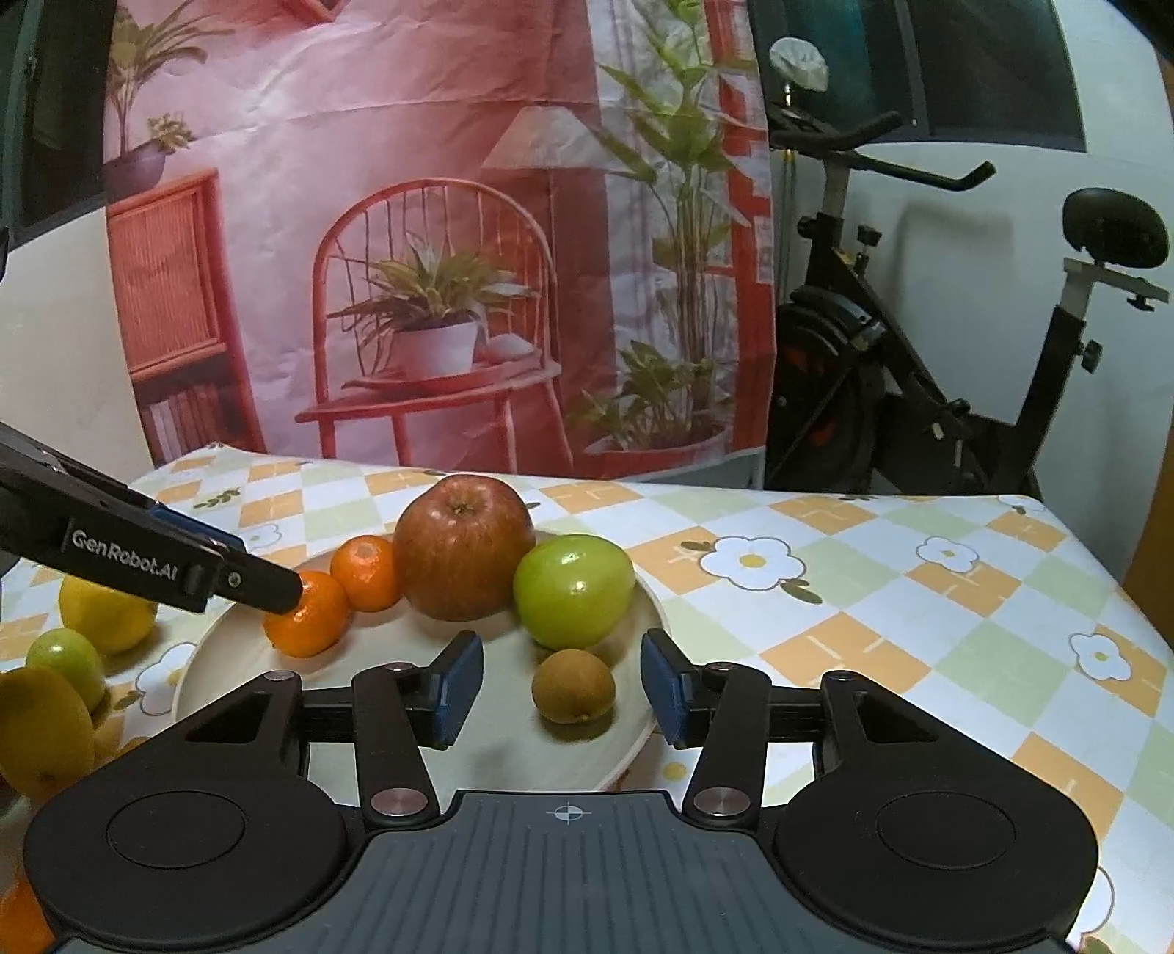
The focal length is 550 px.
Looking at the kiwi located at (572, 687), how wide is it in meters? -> 0.028 m
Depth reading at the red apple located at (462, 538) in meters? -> 0.220 m
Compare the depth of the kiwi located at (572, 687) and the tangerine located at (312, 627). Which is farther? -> the tangerine
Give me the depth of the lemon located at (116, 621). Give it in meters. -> 0.211 m
